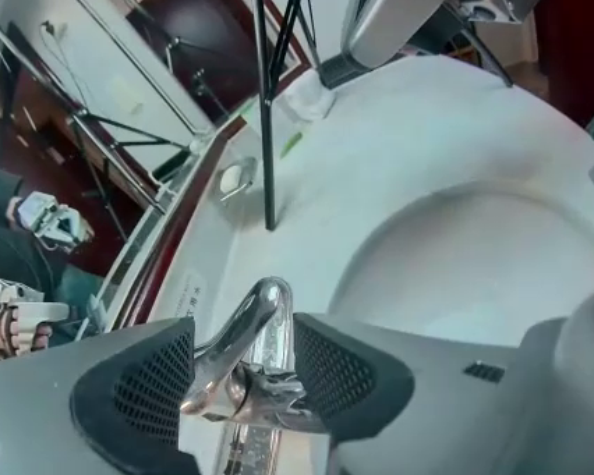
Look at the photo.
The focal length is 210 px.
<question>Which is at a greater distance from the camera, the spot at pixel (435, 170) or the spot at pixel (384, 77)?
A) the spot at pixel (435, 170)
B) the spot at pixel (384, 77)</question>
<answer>B) the spot at pixel (384, 77)</answer>
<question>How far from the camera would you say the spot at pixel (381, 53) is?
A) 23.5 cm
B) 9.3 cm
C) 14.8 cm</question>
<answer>B) 9.3 cm</answer>
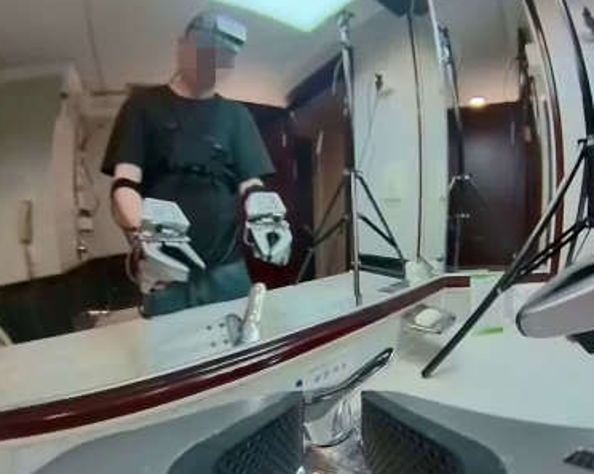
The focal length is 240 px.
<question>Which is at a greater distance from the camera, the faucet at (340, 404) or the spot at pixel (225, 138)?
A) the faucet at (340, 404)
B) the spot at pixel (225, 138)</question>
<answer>B) the spot at pixel (225, 138)</answer>
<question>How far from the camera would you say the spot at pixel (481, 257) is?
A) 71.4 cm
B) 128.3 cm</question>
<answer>A) 71.4 cm</answer>
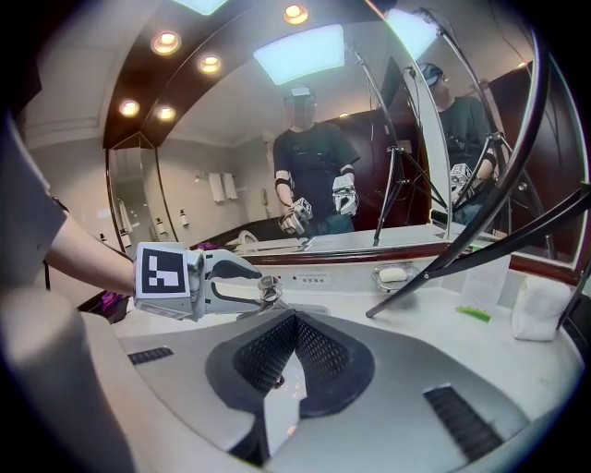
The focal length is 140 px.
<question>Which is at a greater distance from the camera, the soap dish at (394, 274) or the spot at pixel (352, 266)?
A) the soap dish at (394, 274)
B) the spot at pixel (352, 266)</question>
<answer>B) the spot at pixel (352, 266)</answer>
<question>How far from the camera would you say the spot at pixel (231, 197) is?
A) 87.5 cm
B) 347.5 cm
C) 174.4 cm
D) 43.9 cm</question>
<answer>C) 174.4 cm</answer>
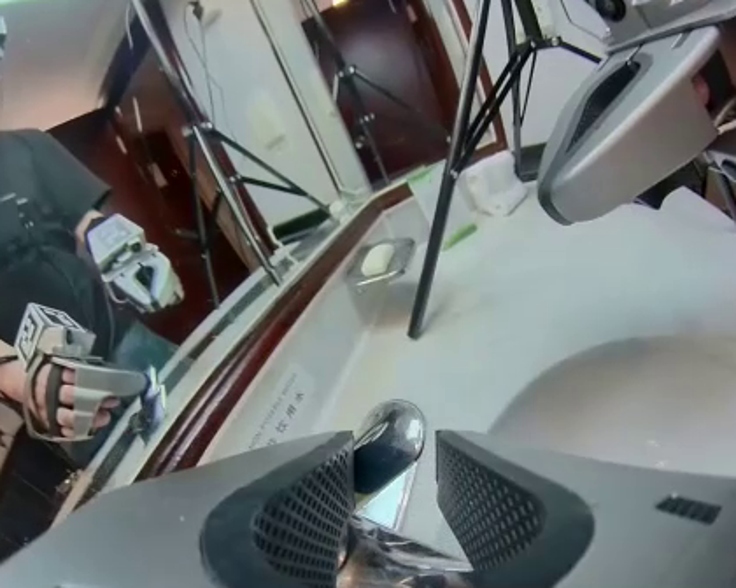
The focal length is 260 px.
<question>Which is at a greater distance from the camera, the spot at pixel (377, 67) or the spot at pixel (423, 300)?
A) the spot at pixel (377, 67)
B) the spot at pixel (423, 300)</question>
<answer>A) the spot at pixel (377, 67)</answer>
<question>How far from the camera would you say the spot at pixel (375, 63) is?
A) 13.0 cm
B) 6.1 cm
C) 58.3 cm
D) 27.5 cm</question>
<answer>C) 58.3 cm</answer>
